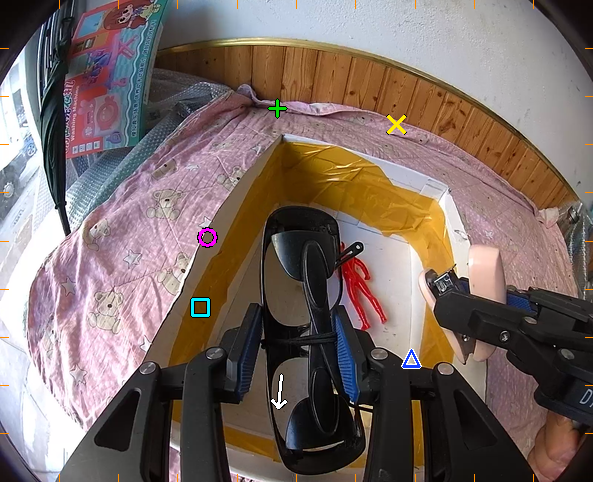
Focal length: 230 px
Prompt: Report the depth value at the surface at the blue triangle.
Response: approx. 22.5 centimeters

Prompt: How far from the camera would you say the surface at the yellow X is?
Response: approx. 53.4 centimeters

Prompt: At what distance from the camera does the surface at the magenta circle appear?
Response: approx. 16.0 centimeters

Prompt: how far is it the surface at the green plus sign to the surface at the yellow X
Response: approx. 34.3 centimeters

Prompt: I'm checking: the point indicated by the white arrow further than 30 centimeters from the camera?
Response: no

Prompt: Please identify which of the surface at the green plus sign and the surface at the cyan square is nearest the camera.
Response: the surface at the cyan square

